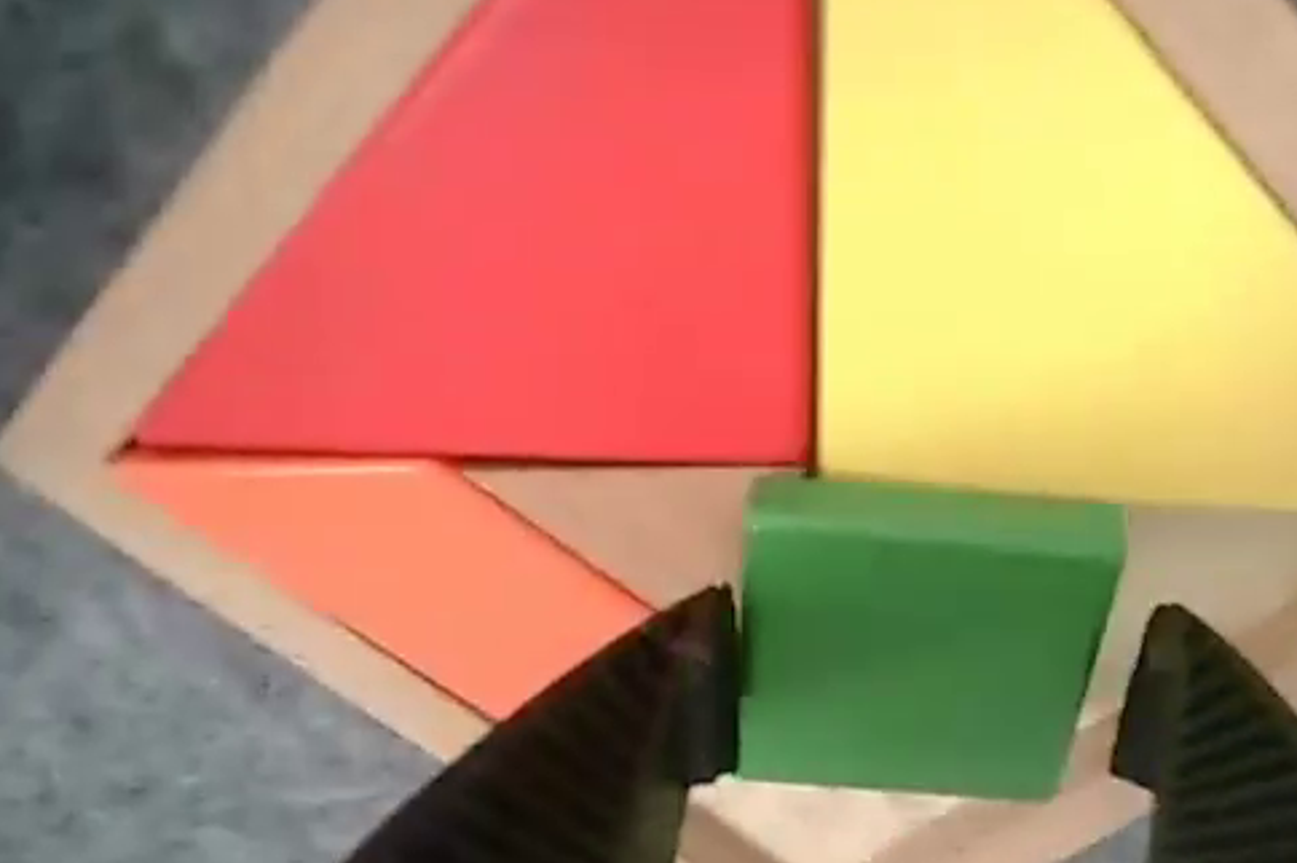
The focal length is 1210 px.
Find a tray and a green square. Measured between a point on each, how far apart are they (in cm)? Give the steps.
Tray: pixel (333, 116), depth ≈ 10.9 cm
Green square: pixel (909, 666), depth ≈ 12.6 cm
Gap across the image ≈ 7.4 cm
Depth gap = 12.6 - 10.9 = 1.7 cm
Total distance = sqrt(gap across the image^2 + depth gap^2) = sqrt(7.4^2 + 1.7^2) = 7.6 cm
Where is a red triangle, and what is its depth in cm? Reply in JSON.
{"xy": [590, 199], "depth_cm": 11.0}
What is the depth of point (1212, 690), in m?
0.109
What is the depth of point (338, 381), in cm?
12.2
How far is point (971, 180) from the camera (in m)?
0.106
